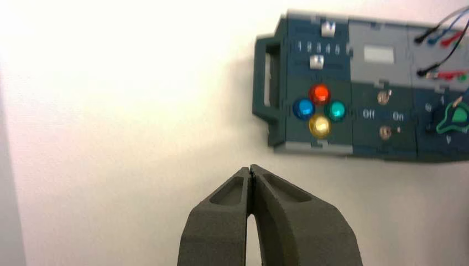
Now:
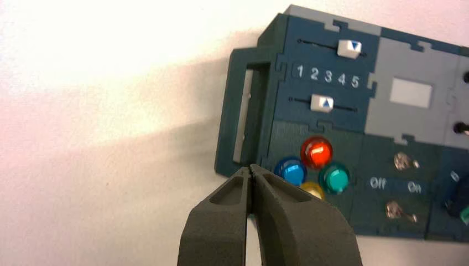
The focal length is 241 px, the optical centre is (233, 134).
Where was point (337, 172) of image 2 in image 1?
[336, 106]
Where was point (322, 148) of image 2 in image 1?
[322, 91]
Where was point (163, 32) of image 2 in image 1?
[208, 44]
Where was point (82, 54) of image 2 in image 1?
[158, 62]
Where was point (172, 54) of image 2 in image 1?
[214, 56]
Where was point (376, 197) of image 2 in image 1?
[370, 124]
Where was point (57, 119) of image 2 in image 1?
[143, 103]
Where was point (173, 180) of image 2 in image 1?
[221, 140]
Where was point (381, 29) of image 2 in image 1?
[348, 16]
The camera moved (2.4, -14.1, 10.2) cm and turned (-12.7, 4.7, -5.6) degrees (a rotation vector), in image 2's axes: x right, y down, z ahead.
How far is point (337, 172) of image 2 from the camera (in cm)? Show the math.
Match in image 1: (336, 106)
Lens distortion: small
With the camera's turn undone = (336, 106) rotated by (12.7, -4.7, 5.6) degrees = (322, 61)
Shift in y = 61 - 172 = -111 px
Pixels from centre = 61 - 134 = -73 px
Depth = (focal length * move down - pixels from centre * move ahead) / shift = (241 * (-14.1) - (-73) * 10.2) / (-111) = (-3398.1 - (-744.6)) / (-111) = -2653.5 / (-111) = 23.9 cm
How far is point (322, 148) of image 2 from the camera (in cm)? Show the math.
Match in image 1: (322, 91)
Lens distortion: small
With the camera's turn undone = (322, 91) rotated by (12.7, -4.7, 5.6) degrees = (311, 43)
Shift in y = 43 - 148 = -105 px
Pixels from centre = 43 - 134 = -91 px
Depth = (focal length * move down - pixels from centre * move ahead) / shift = (241 * (-14.1) - (-91) * 10.2) / (-105) = (-3398.1 - (-928.2)) / (-105) = -2469.9 / (-105) = 23.5 cm
